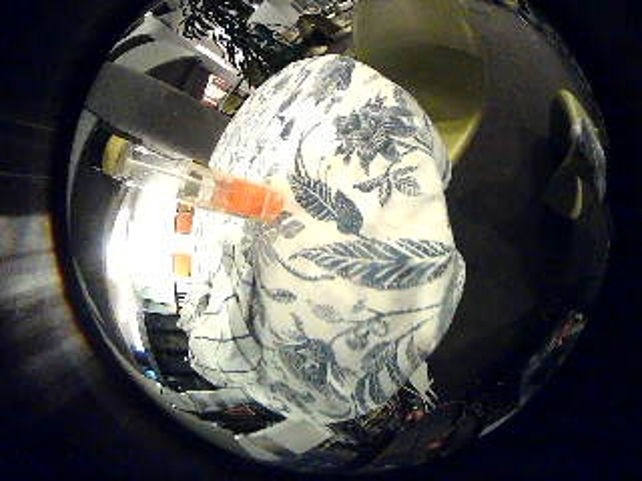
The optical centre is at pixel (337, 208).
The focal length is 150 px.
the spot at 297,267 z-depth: 0.13 meters
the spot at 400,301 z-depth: 0.08 meters
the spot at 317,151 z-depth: 0.15 meters
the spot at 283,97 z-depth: 0.24 meters
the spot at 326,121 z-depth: 0.15 meters
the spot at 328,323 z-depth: 0.10 meters
